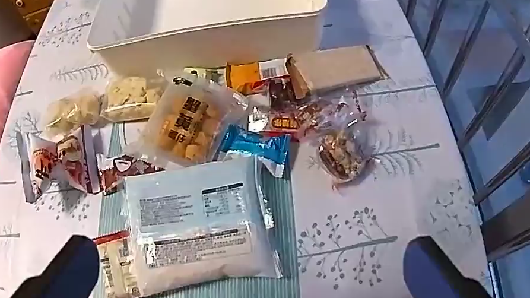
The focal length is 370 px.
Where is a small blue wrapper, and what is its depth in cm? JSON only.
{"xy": [255, 147], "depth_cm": 41.1}
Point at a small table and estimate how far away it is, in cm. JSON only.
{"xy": [368, 199], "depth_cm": 38.5}
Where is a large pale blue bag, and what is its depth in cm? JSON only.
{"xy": [199, 225], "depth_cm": 35.9}
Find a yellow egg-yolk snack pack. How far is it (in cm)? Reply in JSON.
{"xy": [187, 124], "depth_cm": 40.8}
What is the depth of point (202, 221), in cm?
36.1
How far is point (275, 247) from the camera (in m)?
0.371
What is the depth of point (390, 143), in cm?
41.3
